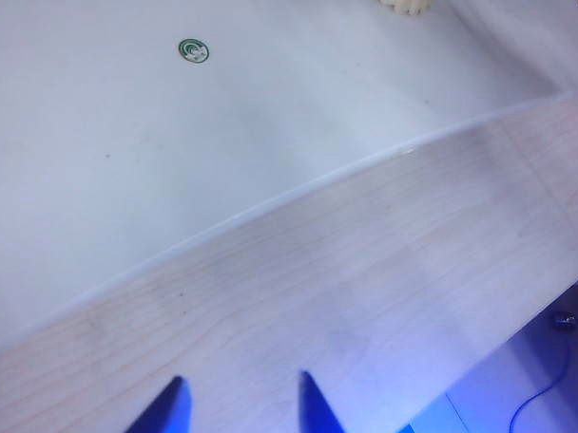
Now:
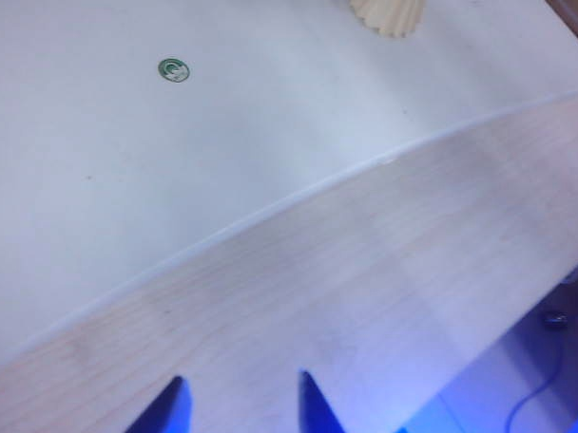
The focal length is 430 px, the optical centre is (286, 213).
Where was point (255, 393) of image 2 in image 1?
[265, 379]
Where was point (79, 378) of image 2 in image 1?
[92, 356]
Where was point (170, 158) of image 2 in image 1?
[189, 141]
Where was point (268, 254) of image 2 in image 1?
[282, 243]
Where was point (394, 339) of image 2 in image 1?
[405, 332]
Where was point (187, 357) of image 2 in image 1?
[199, 341]
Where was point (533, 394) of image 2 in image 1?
[538, 395]
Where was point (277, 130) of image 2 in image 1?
[296, 117]
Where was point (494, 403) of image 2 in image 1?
[499, 402]
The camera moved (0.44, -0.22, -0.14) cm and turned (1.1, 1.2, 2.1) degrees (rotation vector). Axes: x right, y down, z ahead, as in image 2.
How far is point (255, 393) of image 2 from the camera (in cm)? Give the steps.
Same point in image 1: (265, 379)
Lens distortion: small
With the camera's turn undone = (265, 379) rotated by (-1.1, -1.2, -2.1) degrees = (262, 390)
Parallax in x = 262 − 255 = 7 px, too small to triangulate
Estimated depth ≈ 26.2 cm
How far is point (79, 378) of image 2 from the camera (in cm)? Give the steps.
Same point in image 1: (92, 356)
Lens distortion: small
With the camera's turn undone = (92, 356) rotated by (-1.1, -1.2, -2.1) degrees = (85, 374)
Parallax in x = 85 − 79 = 6 px, too small to triangulate
Estimated depth ≈ 23.6 cm
